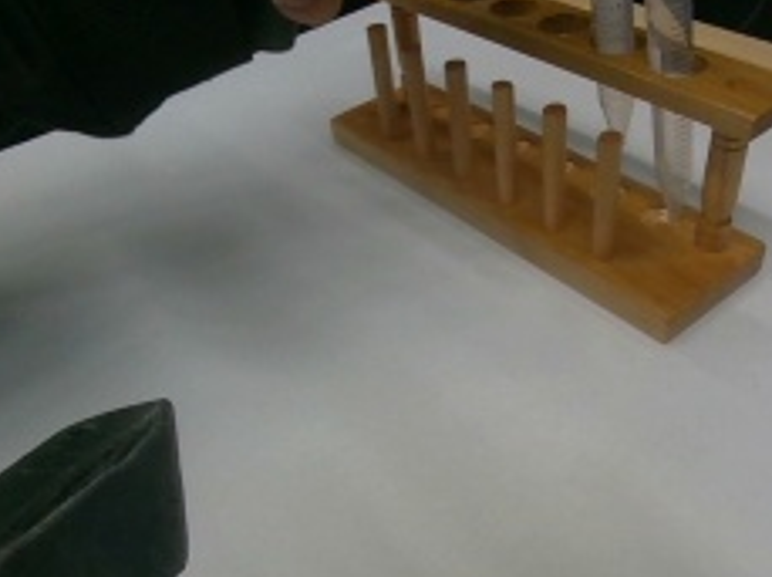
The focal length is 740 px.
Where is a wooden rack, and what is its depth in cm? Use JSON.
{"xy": [551, 197], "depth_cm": 31.8}
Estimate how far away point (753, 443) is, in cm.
26.2
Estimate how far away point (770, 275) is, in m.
0.32
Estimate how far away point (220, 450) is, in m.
0.28
